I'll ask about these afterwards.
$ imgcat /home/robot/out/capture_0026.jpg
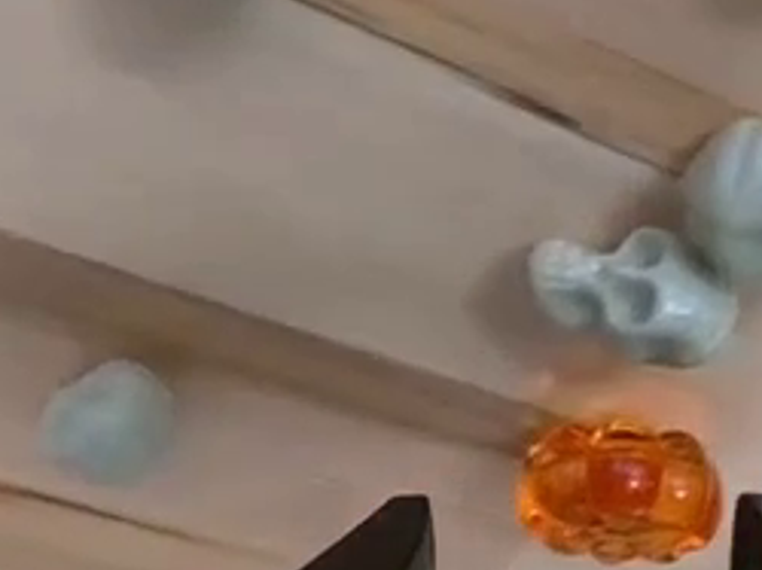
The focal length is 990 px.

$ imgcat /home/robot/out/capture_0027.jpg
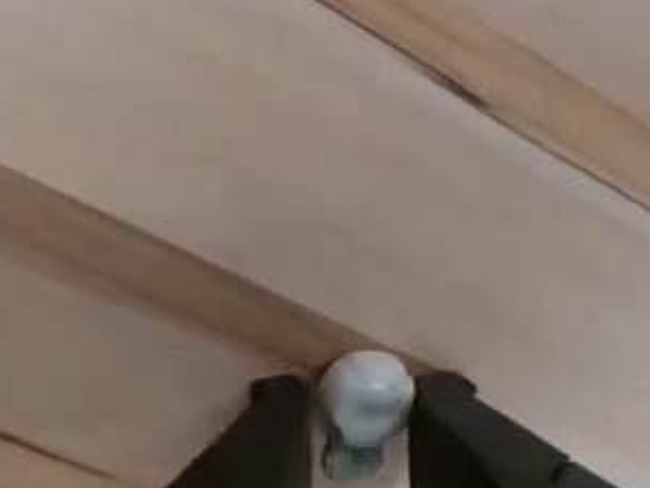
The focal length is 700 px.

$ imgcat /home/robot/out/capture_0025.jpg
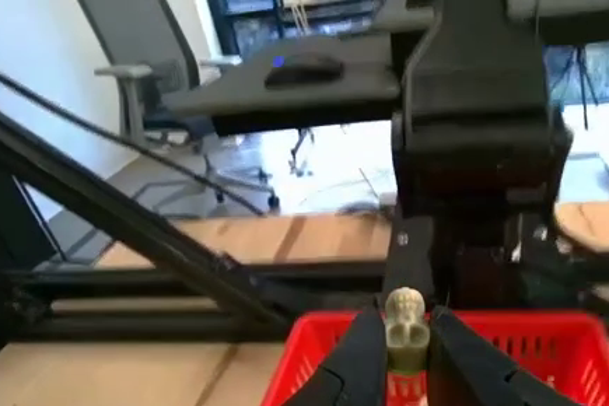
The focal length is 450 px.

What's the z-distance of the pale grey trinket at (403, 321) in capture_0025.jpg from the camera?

9.8 centimeters

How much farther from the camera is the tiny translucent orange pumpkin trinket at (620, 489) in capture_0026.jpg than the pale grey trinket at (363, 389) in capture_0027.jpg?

2.3 centimeters

